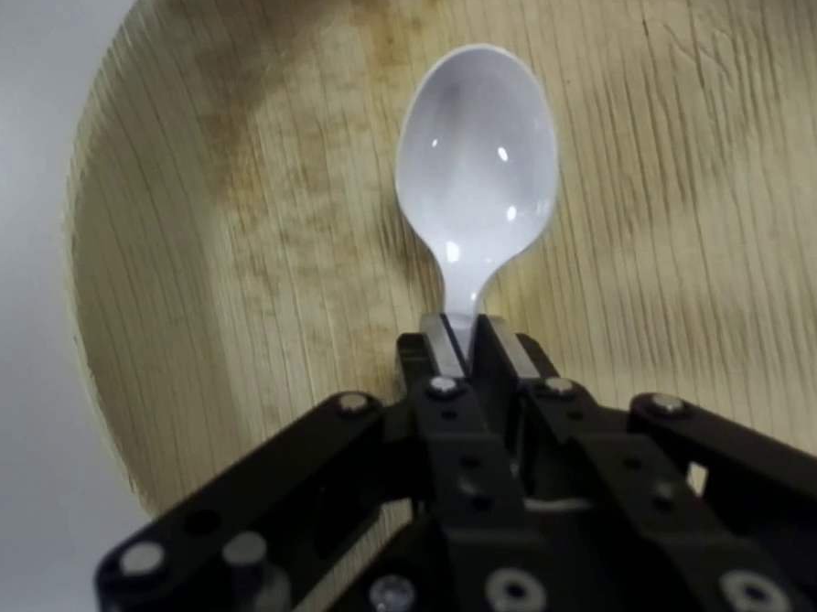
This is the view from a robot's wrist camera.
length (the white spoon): 0.069 m
